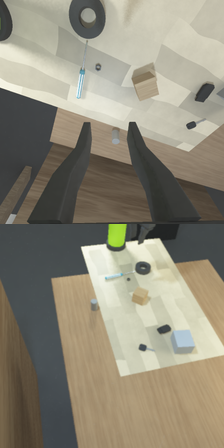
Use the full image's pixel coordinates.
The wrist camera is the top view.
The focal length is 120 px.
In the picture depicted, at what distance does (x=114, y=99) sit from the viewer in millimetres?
327

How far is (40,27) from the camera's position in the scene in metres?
0.234

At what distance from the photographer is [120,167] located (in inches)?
27.46

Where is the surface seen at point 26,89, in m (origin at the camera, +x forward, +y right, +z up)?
(0.304, -0.226, 0.061)

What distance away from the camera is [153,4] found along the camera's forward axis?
22.2cm

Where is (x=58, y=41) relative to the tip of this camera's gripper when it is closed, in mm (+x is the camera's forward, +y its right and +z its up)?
(134, -113, 169)

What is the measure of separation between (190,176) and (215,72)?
47.6cm

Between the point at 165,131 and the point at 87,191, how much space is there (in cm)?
42.4

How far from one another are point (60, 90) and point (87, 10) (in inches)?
7.22

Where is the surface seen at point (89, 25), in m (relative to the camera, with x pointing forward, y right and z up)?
(0.236, -0.046, 0.173)

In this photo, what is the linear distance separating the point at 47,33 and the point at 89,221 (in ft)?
2.011

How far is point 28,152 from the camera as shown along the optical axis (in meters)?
1.645

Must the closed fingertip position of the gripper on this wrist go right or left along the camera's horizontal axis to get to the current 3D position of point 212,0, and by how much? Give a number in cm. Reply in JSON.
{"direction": "right", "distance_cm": 18.5}

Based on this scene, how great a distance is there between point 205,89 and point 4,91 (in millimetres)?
1553

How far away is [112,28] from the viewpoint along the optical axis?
240mm

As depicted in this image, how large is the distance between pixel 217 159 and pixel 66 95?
0.610 metres

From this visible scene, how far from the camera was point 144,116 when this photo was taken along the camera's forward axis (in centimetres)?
36.0

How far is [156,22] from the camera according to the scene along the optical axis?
0.237 meters

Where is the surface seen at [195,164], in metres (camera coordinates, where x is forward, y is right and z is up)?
(0.498, 0.342, -0.215)

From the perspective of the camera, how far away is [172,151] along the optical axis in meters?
0.450
